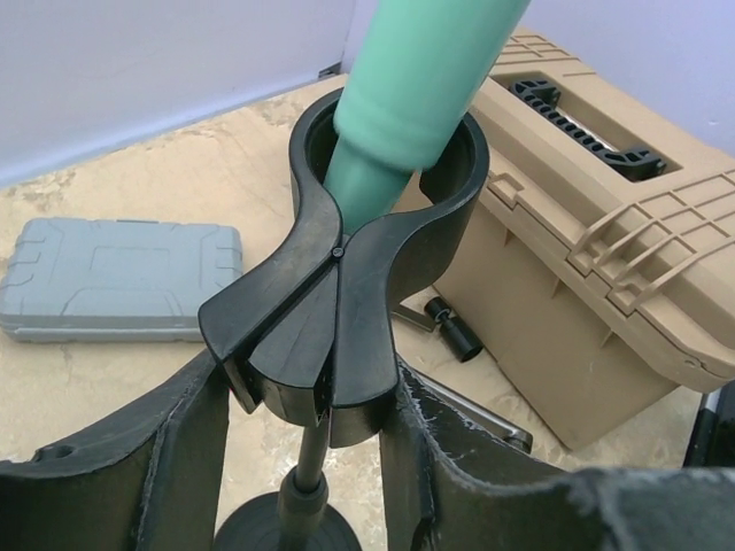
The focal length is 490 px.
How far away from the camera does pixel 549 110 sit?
0.45m

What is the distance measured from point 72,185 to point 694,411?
0.72m

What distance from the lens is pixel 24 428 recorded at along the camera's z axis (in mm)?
350

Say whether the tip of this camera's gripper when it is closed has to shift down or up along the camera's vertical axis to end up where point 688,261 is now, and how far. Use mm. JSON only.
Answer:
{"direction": "up", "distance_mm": 35}

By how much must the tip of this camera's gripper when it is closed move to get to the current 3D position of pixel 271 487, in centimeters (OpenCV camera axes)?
(-5.6, 13.7, 22.5)

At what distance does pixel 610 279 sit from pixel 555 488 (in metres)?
0.34

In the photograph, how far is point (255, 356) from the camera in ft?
0.35

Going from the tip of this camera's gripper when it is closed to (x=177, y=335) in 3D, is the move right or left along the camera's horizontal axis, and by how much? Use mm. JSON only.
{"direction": "left", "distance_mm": 149}

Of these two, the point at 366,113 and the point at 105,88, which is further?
the point at 105,88

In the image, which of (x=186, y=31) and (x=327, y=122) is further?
(x=186, y=31)

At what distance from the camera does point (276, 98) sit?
782 mm

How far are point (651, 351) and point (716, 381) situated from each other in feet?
0.13

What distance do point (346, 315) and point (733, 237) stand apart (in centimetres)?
36.1

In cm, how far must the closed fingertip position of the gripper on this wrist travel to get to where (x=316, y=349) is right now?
4.0

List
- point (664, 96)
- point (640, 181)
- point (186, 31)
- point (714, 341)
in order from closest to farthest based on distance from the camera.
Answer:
1. point (714, 341)
2. point (640, 181)
3. point (186, 31)
4. point (664, 96)

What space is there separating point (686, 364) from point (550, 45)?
39.5 cm

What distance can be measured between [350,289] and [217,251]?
1.217 feet

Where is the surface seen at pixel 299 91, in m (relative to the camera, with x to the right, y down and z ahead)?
(-0.116, -0.307, 0.816)

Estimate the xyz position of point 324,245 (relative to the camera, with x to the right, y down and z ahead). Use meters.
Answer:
(-0.011, -0.007, 0.120)

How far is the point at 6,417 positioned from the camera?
352 millimetres

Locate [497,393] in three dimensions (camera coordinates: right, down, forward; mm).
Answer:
(126, 115, 489)

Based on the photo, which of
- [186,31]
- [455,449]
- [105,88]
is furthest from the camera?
[186,31]

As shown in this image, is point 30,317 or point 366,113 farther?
point 30,317

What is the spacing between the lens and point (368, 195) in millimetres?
137

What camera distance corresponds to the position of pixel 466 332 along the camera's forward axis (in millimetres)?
501

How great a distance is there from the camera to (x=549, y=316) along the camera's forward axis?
1.394 ft

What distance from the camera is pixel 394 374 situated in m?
0.10
